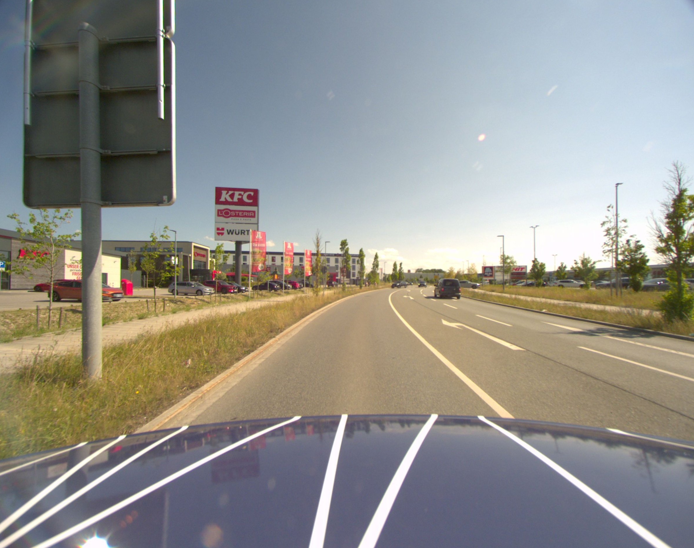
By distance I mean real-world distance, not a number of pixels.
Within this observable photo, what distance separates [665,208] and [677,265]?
1.96 meters

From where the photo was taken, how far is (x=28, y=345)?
6.22 m

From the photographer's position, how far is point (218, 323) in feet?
29.5

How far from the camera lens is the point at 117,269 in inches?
1606

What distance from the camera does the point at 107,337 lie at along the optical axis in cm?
723

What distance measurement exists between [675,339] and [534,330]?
10.8 ft

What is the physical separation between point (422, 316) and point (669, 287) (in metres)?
8.20

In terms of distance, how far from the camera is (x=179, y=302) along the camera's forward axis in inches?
862

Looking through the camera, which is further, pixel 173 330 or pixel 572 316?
pixel 572 316

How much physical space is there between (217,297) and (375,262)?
30.9m

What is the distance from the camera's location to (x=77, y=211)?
3825 mm

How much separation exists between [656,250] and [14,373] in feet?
57.1

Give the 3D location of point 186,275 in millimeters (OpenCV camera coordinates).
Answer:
(-32789, 454, 53920)

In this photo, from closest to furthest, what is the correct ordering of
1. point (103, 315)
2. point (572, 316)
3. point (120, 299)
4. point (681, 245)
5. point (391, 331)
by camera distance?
point (391, 331), point (681, 245), point (572, 316), point (103, 315), point (120, 299)

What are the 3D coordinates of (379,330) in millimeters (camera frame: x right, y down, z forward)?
(1053, 1893, 8756)

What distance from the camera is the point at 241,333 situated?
7.04 metres

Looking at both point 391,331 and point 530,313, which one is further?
point 530,313

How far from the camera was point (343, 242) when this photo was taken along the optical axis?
3081 cm

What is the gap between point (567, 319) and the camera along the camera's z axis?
1159cm

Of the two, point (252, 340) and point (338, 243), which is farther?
point (338, 243)

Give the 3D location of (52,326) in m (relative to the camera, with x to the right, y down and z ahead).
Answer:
(-14.10, 2.54, 12.50)

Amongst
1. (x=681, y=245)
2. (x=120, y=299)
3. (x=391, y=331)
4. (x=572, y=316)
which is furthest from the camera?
(x=120, y=299)

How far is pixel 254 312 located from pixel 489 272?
180 ft
